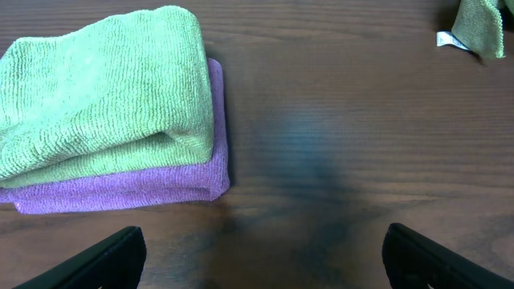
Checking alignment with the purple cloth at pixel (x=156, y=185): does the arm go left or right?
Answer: left
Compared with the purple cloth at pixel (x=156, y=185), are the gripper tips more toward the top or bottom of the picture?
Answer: Bottom
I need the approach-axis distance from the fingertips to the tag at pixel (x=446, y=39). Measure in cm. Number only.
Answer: 22
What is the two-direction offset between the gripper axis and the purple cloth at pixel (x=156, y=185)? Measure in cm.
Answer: left: 7; down: 3
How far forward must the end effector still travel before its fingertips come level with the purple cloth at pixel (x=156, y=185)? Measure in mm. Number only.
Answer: 70
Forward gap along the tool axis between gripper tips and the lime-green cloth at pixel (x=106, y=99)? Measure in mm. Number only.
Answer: 59
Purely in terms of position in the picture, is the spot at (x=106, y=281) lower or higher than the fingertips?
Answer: Lower
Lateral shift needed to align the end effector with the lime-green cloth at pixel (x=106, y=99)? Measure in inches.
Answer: left: 3
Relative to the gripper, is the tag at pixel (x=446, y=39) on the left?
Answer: No
